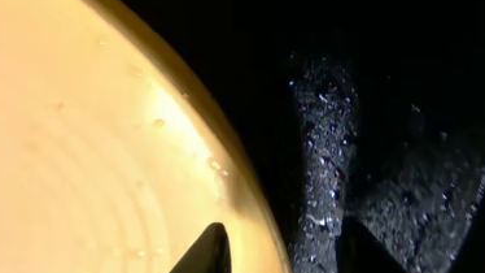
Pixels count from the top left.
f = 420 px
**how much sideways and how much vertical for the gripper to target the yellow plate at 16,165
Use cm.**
Just 6.5 cm to the left and 1.2 cm up.

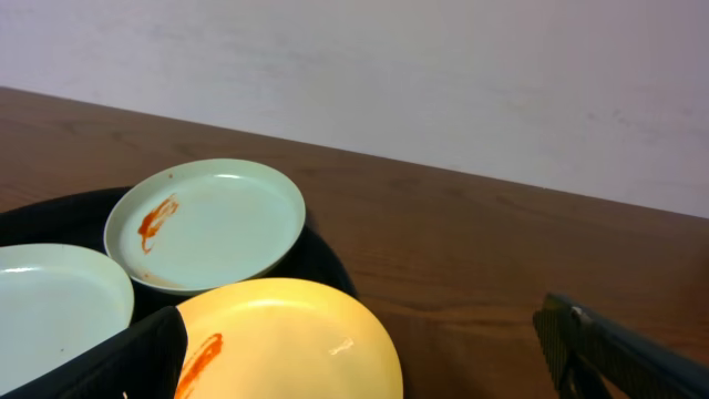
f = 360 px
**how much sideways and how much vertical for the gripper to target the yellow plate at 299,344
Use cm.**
Just 3.8 cm to the left and 13.4 cm down.

